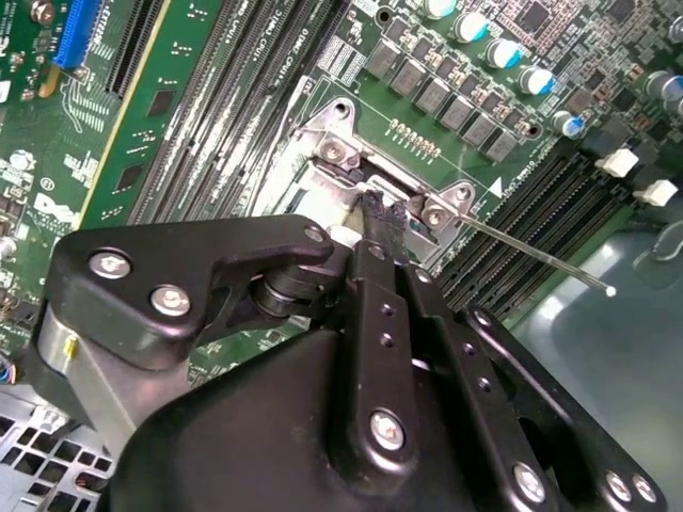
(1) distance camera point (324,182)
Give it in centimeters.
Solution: 15.5 cm
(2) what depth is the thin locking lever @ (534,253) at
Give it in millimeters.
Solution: 122 mm
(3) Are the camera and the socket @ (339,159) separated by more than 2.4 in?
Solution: yes
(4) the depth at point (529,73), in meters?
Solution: 0.136 m
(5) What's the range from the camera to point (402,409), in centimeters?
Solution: 6.7 cm
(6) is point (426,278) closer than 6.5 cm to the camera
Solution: no
